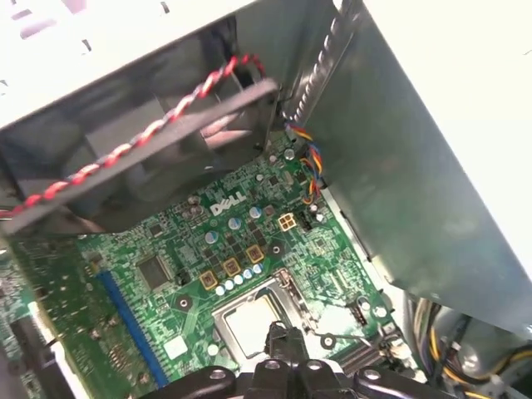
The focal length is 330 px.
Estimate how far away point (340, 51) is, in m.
0.14
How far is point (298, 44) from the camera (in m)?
0.16
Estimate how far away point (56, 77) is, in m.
0.08
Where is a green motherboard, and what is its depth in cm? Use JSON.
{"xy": [187, 288], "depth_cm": 23.4}
